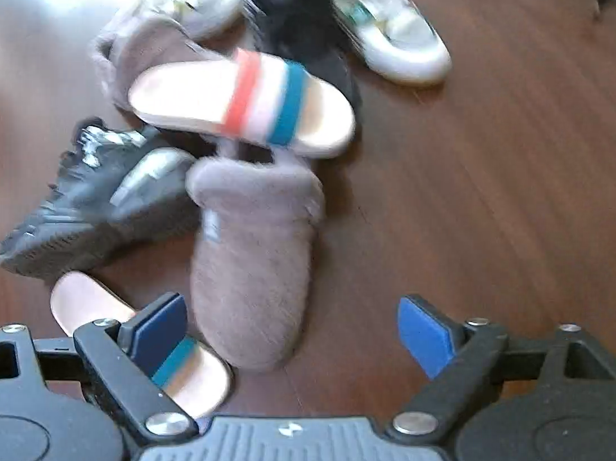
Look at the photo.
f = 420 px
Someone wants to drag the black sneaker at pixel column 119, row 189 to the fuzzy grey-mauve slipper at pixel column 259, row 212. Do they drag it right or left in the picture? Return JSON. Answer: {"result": "right"}
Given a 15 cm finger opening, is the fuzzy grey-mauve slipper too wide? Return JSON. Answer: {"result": false}
